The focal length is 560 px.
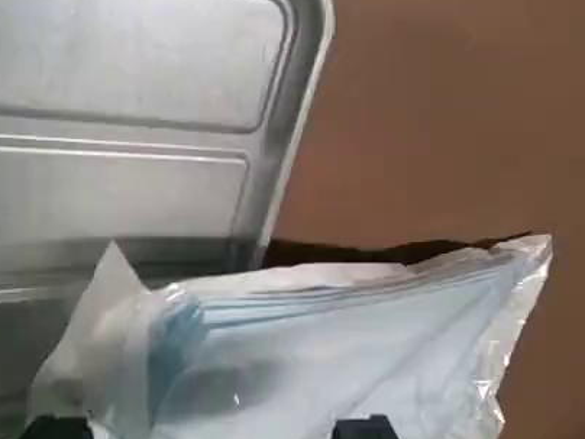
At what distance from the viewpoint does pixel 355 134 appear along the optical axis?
7.53 inches

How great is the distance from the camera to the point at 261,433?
190mm

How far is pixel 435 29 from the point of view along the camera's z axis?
190 millimetres

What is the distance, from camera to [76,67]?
129 millimetres

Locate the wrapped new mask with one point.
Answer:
(332,351)

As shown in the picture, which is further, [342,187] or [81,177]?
[342,187]

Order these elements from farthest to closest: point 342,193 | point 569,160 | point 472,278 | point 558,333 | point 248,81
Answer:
1. point 558,333
2. point 569,160
3. point 472,278
4. point 342,193
5. point 248,81

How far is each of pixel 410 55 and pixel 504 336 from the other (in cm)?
16.1

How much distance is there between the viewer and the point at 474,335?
10.23 inches

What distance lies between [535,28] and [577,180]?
0.337 ft

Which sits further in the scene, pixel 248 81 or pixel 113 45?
pixel 248 81

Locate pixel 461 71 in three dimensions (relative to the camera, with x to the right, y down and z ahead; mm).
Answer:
(59, -52, 206)

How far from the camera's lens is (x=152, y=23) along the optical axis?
0.135 meters

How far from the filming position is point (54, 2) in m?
0.121

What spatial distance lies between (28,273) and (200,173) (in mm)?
55

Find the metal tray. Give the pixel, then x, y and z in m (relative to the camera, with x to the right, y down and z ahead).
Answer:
(0,118), at (-0.067, -0.023, 0.124)

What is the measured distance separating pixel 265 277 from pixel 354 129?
60 millimetres

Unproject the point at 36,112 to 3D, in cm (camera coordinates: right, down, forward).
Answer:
(-6.0, -2.5, 12.8)

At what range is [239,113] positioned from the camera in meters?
0.160
